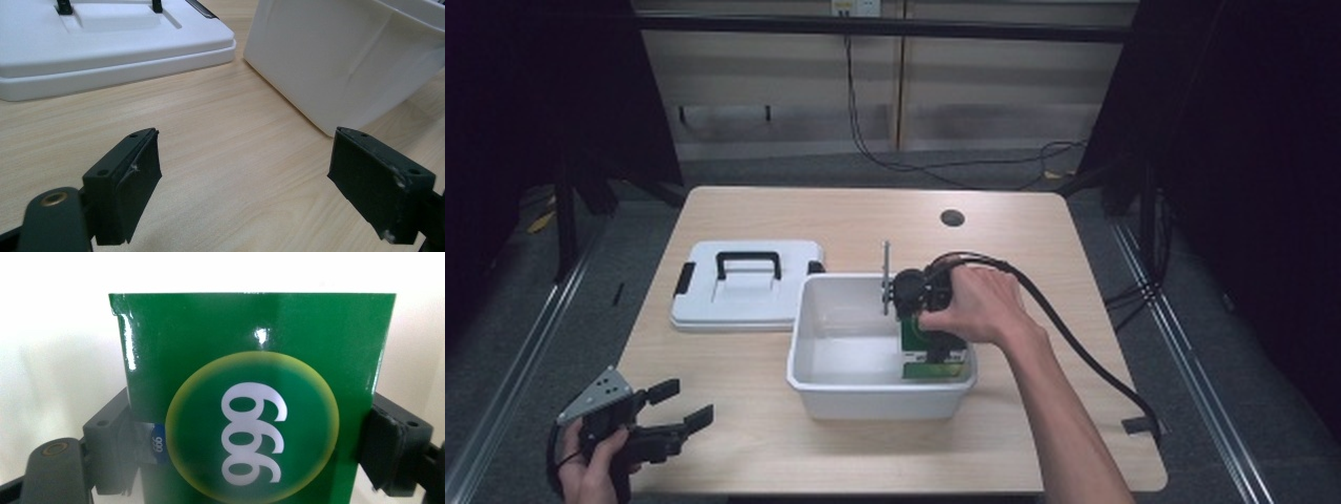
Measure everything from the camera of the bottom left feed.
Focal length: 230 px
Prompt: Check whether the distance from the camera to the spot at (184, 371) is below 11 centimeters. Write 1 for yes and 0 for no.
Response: 1

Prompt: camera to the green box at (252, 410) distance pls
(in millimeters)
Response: Around 72 millimeters.

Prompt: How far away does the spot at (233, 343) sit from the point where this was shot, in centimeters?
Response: Around 6.7 centimeters.

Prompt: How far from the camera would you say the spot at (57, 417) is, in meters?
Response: Around 0.223 meters.

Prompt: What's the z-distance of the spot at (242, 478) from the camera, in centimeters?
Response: Around 7.8 centimeters.

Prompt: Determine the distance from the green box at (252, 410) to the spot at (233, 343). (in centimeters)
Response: Around 2.2 centimeters.

